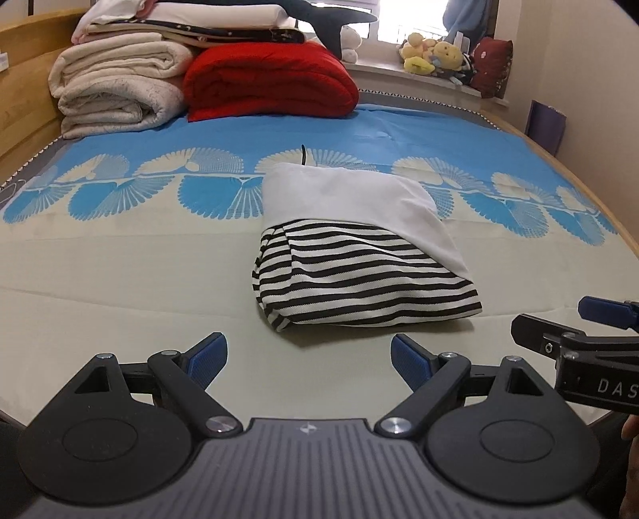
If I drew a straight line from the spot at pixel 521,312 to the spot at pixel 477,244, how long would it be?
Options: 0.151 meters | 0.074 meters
0.151 meters
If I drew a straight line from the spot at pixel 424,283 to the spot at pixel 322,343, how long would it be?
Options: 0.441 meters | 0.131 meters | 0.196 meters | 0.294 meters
0.131 meters
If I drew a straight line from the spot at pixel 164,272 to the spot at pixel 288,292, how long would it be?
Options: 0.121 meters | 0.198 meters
0.198 meters
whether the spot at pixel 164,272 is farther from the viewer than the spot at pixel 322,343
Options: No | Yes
Yes
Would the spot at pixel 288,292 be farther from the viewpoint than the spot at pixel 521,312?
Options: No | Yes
No
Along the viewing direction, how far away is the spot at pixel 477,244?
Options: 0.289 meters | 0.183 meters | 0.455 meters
0.455 meters
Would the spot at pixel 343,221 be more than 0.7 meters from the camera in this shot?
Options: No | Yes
No
